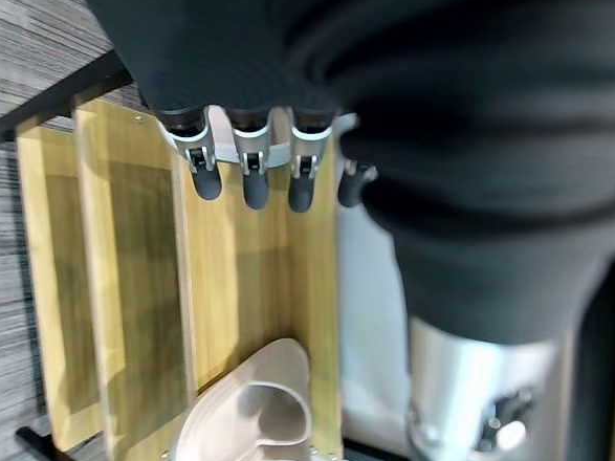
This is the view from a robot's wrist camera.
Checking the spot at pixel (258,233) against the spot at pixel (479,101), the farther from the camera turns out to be the spot at pixel (258,233).
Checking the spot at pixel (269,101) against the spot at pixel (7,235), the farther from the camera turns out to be the spot at pixel (7,235).
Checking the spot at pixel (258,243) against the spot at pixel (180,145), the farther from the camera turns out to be the spot at pixel (258,243).
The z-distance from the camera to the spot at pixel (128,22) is 0.06 metres.
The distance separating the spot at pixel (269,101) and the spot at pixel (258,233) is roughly 0.34 metres.
